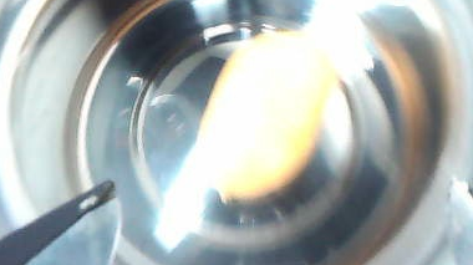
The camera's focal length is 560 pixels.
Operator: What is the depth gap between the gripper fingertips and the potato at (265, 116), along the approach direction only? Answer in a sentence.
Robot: The approach depth from the fingertips to the potato at (265, 116) is about 0.127 m.
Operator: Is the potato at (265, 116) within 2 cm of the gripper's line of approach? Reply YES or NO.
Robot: NO
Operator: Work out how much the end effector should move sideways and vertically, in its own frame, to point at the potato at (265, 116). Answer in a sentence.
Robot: To center the potato at (265, 116) on the tool axis, the gripper moves 0.009 m left and 0.037 m down.
